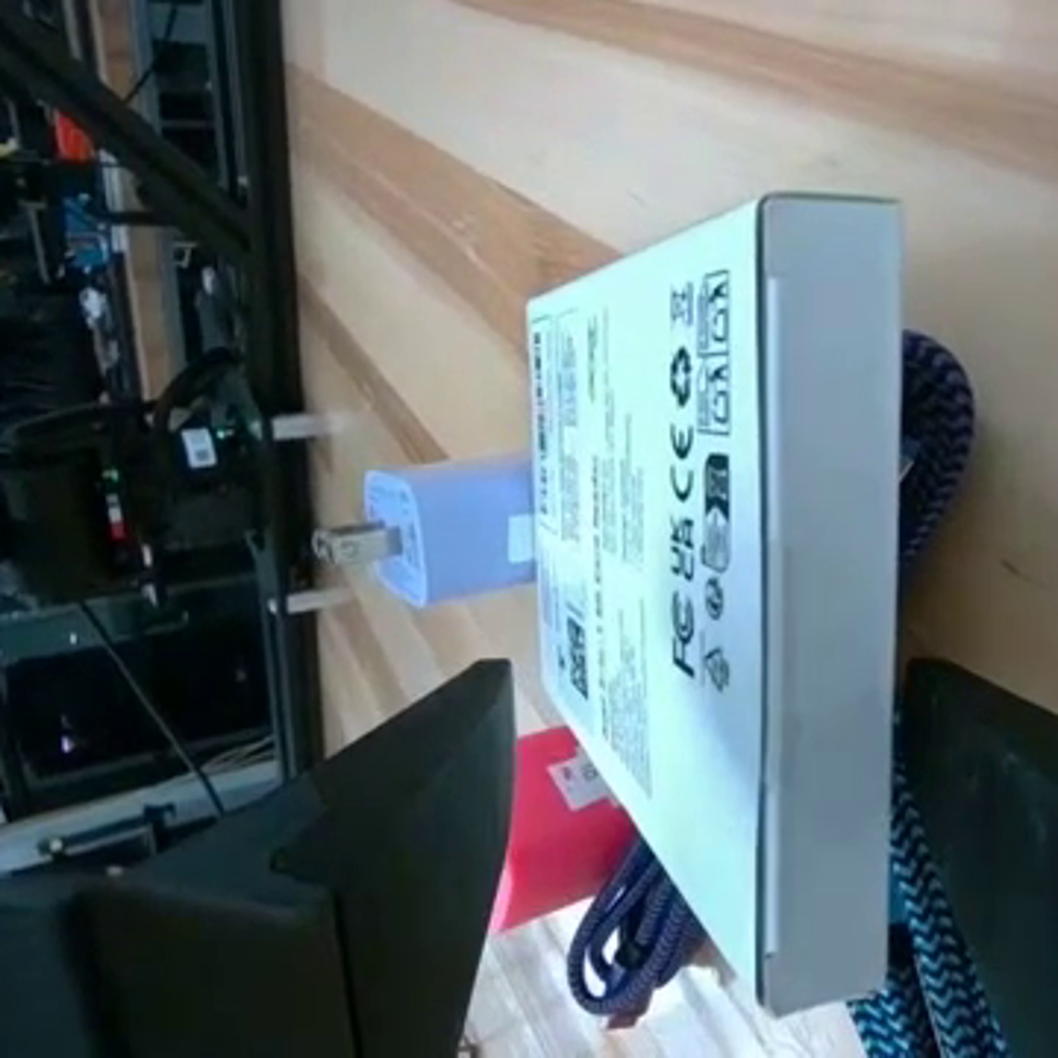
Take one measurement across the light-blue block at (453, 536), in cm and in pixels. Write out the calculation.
Actual span ≈ 2.6 cm
Edge pixels: (444, 461), (462, 598)
Apparent span = √((462 - 444)² + (598 - 461)²) = 138 px
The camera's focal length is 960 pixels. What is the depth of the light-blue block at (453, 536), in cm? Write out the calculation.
Depth = focal length · actual span / apparent span = 960 · 2.6 / 138 = 18.1 cm
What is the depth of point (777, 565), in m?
0.083
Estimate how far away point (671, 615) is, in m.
0.104
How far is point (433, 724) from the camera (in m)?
0.086
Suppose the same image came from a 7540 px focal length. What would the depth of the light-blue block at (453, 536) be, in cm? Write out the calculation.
Depth = focal length · actual span / apparent span = 7540 · 2.6 / 138 = 142.1 cm
